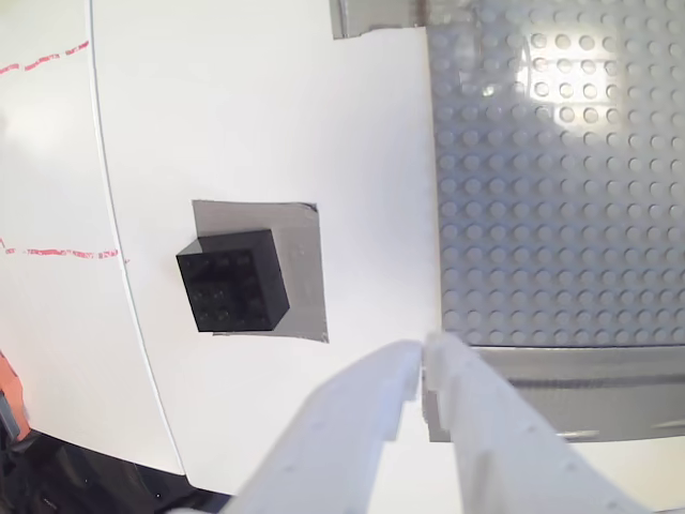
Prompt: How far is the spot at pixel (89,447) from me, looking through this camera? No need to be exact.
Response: Approximately 0.29 meters.

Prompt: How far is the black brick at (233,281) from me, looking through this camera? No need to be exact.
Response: Approximately 0.20 meters.

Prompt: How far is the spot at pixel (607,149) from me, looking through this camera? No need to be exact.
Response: Approximately 0.18 meters.

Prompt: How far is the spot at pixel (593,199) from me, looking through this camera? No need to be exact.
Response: Approximately 0.18 meters.

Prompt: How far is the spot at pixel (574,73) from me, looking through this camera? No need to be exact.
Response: Approximately 0.17 meters.

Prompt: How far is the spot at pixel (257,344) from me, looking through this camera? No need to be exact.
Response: Approximately 0.23 meters.

